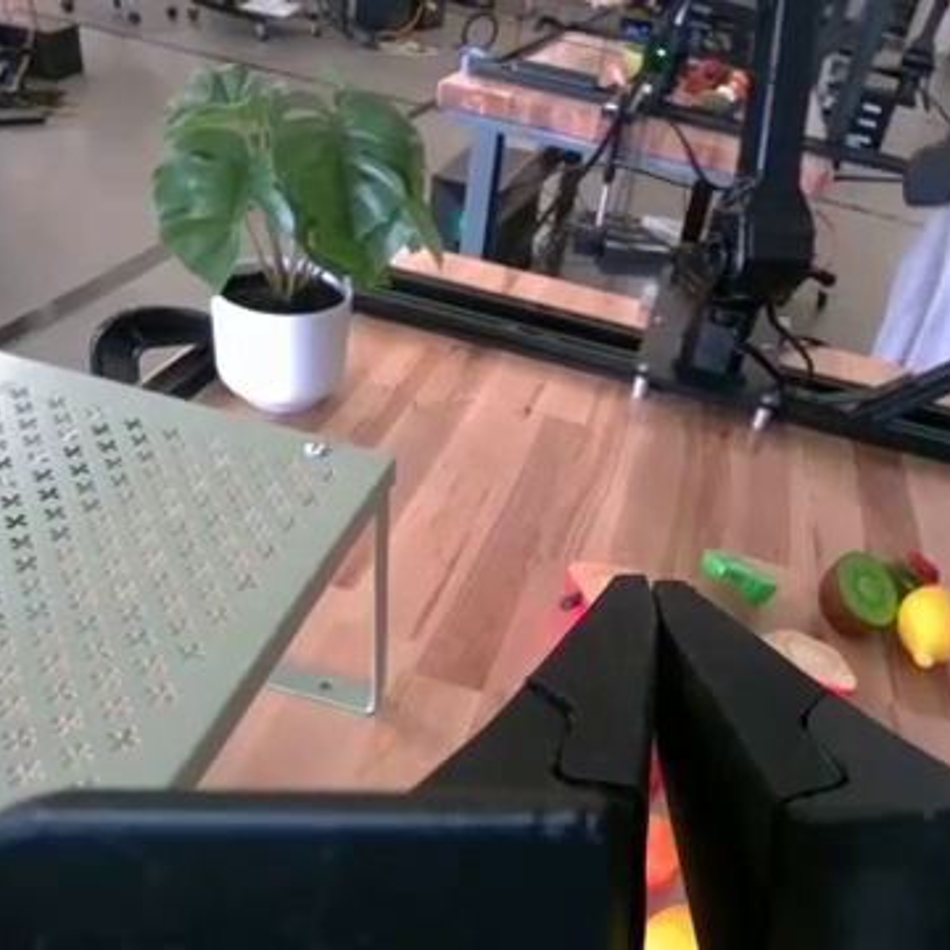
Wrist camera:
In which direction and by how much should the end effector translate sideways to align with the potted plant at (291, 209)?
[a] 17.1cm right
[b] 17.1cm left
b

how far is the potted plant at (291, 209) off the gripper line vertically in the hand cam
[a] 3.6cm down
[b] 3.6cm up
b

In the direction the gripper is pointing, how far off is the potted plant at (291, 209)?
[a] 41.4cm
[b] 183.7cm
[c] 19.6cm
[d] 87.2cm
a

